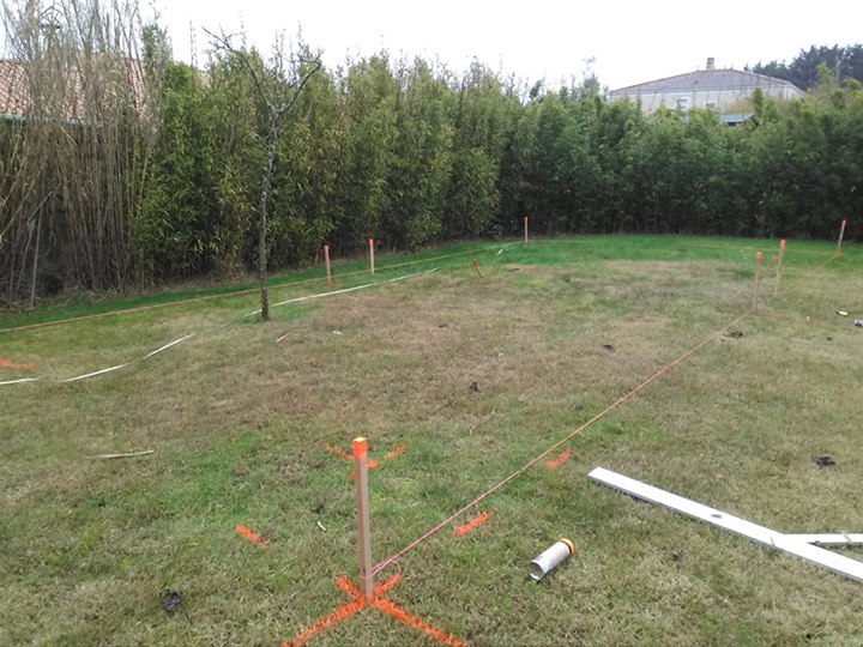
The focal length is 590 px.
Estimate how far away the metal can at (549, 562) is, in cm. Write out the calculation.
Edges: (529, 575), (573, 542)
Real span ≈ 17.3 cm
Apparent span = √((573 − 529)² + (575 − 542)²) = 55 px
Depth = focal length × real span / apparent span = 590 × 17.3 / 55 = 185.6 cm
